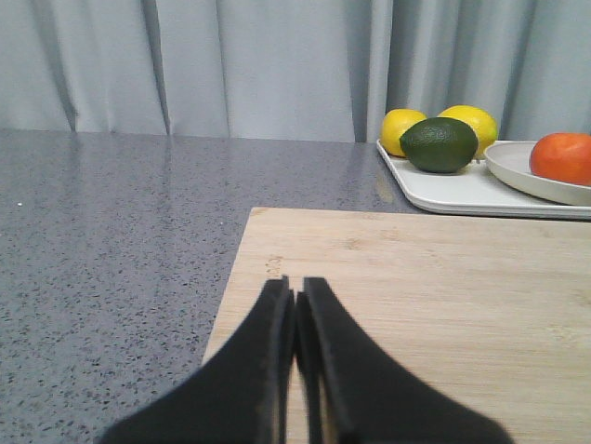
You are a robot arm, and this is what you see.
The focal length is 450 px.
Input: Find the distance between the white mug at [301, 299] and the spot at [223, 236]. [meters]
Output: This image doesn't seem to have a white mug in it.
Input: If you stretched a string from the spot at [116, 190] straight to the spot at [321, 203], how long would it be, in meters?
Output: The vector from the spot at [116, 190] to the spot at [321, 203] has a length of 0.208 metres.
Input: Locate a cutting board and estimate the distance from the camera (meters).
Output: [415, 307], 0.261 metres
